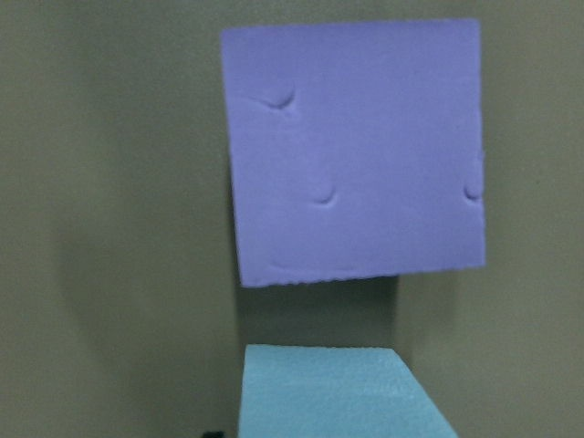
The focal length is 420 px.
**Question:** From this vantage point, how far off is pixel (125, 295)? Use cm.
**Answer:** 18.8

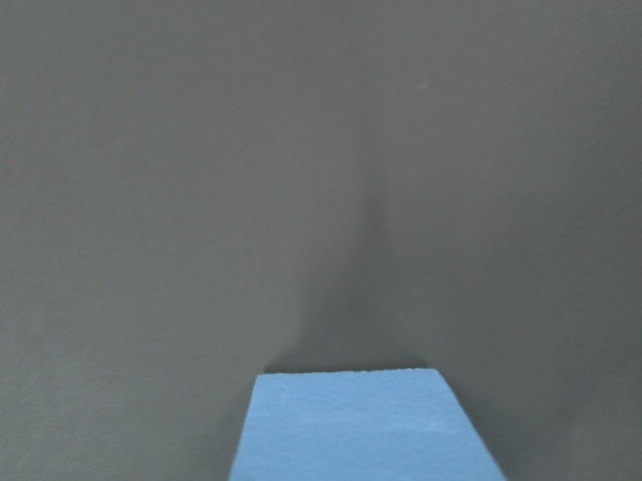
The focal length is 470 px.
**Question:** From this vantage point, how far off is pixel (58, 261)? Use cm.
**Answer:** 14.9

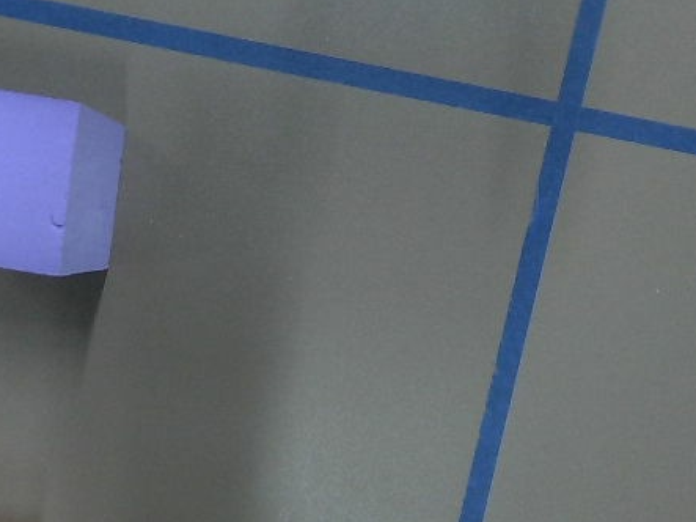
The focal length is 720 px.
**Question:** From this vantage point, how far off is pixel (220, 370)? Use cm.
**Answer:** 30.7

